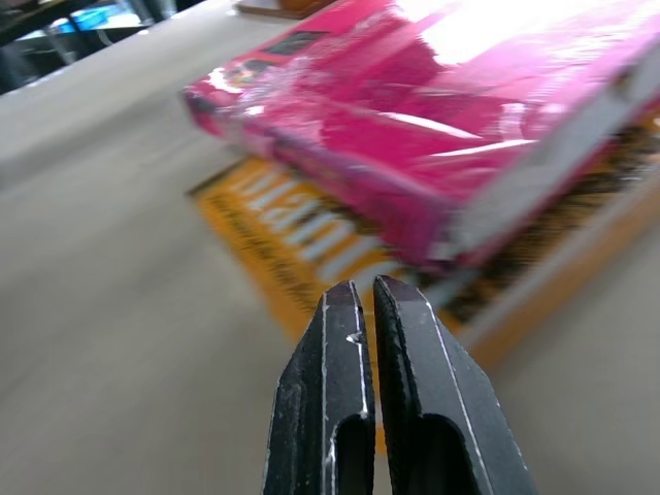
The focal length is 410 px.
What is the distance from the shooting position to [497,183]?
0.101 m

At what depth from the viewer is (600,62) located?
0.387 feet

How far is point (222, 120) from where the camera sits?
0.204m

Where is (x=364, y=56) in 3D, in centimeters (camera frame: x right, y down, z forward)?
(1.8, -8.8, 18.3)

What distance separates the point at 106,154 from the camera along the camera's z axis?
322mm

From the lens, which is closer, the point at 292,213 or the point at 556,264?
the point at 556,264

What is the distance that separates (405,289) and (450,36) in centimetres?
13.0

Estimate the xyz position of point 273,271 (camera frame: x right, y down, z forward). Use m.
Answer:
(-0.018, 0.008, 0.145)

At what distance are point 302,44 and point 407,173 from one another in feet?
0.494

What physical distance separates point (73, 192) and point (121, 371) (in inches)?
7.41

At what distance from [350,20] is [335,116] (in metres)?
0.109

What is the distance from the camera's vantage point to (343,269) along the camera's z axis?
13.4 cm

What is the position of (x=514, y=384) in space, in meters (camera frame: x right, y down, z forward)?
(0.054, 0.039, 0.115)

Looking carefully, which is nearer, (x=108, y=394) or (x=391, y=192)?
(x=391, y=192)

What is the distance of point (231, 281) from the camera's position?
0.182 meters

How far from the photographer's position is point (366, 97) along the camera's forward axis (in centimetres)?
15.4

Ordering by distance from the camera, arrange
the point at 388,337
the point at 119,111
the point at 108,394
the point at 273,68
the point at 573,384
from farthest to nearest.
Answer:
the point at 119,111 → the point at 273,68 → the point at 108,394 → the point at 573,384 → the point at 388,337

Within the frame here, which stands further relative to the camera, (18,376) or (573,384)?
(18,376)

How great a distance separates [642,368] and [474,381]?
73 mm

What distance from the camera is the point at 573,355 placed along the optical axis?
11.3 centimetres

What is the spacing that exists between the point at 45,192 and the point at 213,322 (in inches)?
9.21

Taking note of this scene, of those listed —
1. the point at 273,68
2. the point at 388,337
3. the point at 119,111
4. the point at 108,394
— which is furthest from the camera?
the point at 119,111

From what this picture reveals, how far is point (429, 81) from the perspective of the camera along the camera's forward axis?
0.145 metres
